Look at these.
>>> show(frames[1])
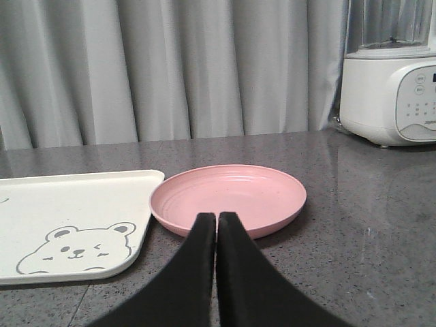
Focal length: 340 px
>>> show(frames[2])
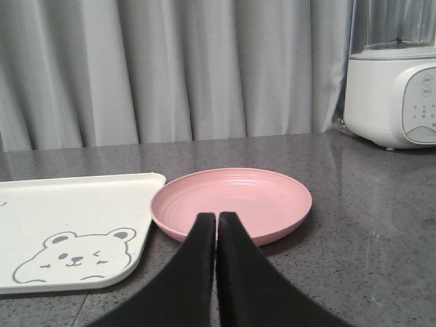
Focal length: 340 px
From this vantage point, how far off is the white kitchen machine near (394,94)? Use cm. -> approx. 58 centimetres
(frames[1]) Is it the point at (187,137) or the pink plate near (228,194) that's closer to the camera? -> the pink plate near (228,194)
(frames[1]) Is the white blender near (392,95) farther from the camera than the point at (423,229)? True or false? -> true
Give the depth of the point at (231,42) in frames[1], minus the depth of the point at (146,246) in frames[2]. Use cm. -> 37 centimetres
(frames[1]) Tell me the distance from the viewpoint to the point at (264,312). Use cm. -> approx. 6 centimetres
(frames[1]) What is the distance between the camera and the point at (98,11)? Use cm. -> approx. 71 centimetres
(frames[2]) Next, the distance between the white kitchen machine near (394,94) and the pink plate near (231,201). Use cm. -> approx. 35 centimetres
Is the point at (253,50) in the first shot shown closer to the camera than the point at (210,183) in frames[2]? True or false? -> false
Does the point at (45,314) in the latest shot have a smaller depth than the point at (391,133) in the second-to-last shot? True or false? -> true
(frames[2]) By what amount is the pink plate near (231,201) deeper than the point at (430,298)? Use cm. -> approx. 18 centimetres
